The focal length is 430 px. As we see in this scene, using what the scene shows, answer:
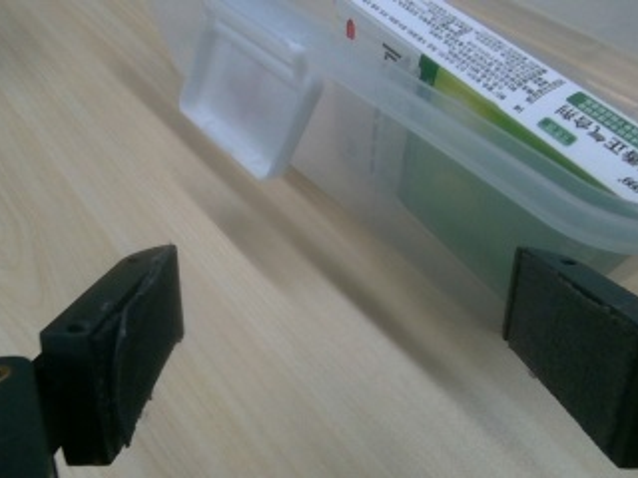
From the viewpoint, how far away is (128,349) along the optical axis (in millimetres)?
72

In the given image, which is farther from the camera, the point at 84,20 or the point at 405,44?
the point at 84,20

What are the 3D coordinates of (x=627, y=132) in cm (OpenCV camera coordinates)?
(9.0, -3.1, 13.0)

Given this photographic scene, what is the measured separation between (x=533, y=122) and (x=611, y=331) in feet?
0.267

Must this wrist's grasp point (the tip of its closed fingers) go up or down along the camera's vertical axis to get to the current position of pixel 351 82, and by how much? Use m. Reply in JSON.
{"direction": "up", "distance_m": 0.060}

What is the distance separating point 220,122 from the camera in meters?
0.193

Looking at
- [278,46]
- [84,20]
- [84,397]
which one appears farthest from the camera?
[84,20]

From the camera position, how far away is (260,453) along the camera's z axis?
0.587 feet

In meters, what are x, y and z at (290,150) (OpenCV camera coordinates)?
(-0.012, -0.036, 0.175)

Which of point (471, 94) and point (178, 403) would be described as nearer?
point (471, 94)

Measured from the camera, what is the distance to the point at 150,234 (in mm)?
234

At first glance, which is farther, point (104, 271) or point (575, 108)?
point (104, 271)

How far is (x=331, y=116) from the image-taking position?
0.205 metres

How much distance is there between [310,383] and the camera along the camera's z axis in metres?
0.192

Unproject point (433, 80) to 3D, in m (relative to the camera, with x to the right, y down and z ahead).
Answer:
(0.040, -0.056, 0.153)

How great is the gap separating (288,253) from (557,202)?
0.136 m

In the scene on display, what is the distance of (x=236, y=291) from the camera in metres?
0.215

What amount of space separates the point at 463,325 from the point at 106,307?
17.0 cm

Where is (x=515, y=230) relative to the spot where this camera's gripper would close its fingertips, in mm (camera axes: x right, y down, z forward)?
(67, -10, 47)

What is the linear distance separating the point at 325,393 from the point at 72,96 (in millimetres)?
261

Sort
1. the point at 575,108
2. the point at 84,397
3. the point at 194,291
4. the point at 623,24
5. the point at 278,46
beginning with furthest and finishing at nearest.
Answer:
the point at 623,24 > the point at 194,291 > the point at 278,46 > the point at 575,108 > the point at 84,397

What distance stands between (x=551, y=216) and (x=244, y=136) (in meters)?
0.122

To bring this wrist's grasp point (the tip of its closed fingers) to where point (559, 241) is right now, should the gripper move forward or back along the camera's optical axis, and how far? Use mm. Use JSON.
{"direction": "forward", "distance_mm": 20}

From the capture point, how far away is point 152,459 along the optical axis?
179 mm

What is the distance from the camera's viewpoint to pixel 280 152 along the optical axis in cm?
17.4

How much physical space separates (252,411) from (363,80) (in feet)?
0.465

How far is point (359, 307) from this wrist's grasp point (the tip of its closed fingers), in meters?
0.101
